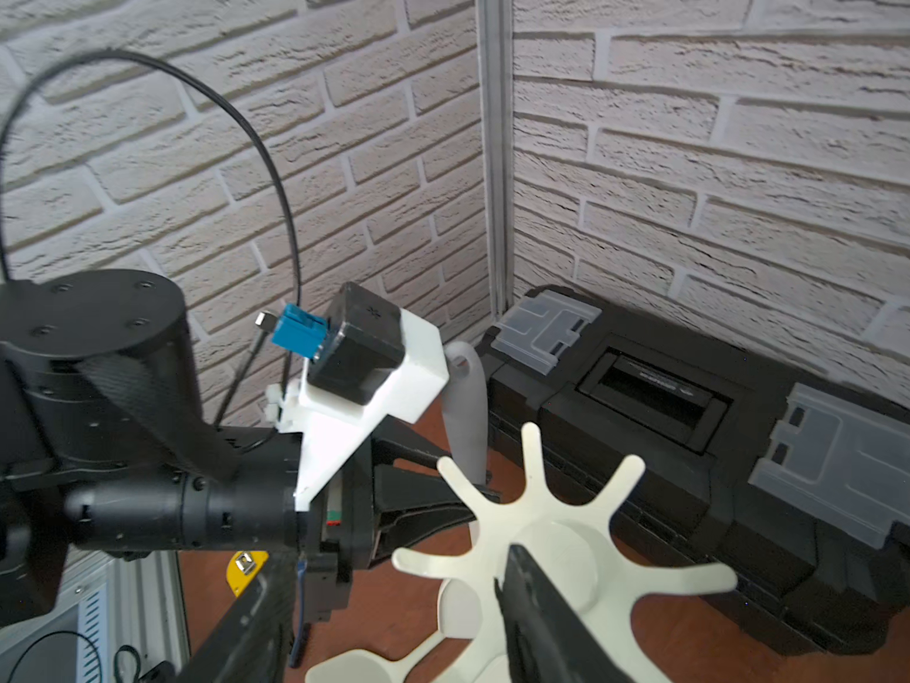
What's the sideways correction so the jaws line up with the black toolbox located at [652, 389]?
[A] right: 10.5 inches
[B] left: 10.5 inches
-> A
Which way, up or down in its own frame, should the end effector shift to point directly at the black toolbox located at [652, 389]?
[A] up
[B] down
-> B
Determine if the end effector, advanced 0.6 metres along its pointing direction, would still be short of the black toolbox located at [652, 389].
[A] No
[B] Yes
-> A
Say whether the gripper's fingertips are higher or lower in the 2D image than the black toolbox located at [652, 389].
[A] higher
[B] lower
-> B
